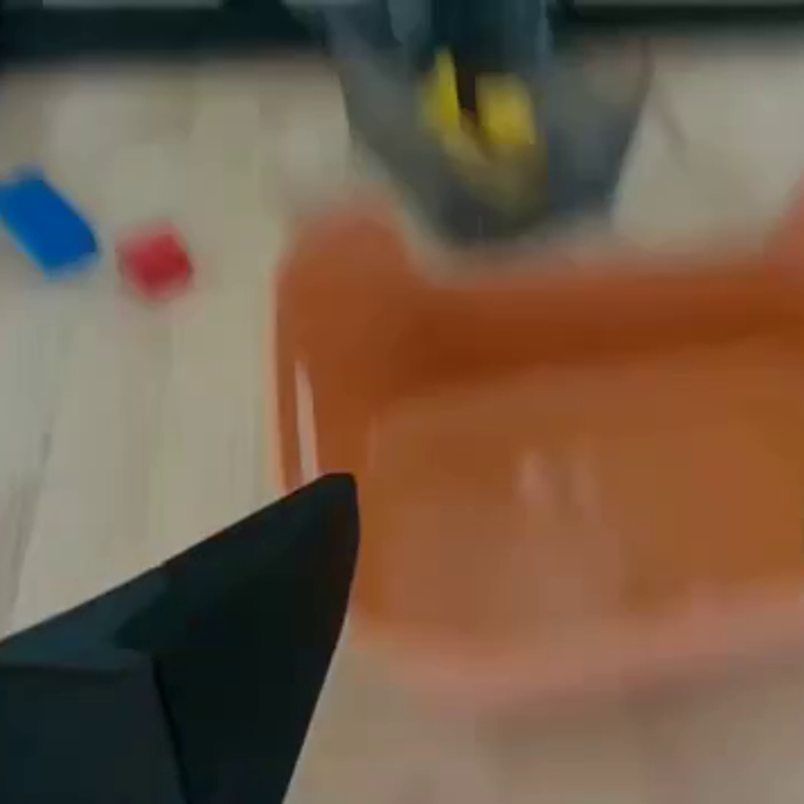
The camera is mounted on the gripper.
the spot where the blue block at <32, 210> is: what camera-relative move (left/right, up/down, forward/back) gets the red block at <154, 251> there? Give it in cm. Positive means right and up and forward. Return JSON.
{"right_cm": -7, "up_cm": 2, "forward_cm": 1}
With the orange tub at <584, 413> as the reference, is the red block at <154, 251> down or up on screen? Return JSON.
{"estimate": "up"}
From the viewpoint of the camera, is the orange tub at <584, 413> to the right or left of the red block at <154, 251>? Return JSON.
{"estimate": "right"}
